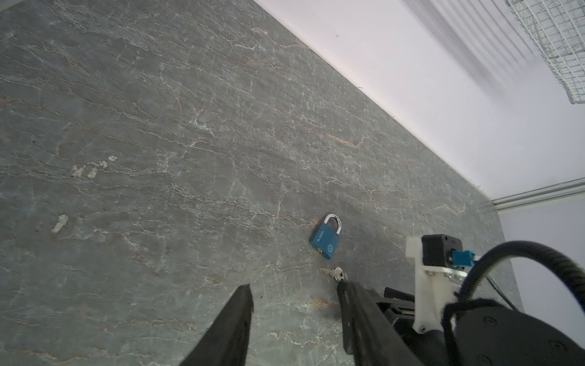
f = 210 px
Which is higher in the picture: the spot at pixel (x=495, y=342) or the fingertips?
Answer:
The fingertips are higher in the picture.
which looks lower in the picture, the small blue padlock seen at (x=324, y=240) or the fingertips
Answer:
In the picture, the fingertips appear lower than the small blue padlock seen at (x=324, y=240).
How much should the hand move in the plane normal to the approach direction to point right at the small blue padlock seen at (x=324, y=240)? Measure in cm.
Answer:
The gripper should go 4.2cm right and 11.6cm down.
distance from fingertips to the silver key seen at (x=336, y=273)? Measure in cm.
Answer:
The gap is 22.9cm.
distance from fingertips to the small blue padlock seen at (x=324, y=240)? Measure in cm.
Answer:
The gap is 20.7cm.
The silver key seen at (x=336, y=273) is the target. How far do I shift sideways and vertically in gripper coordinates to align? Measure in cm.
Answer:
You'd move 6.1cm right and 16.2cm down.
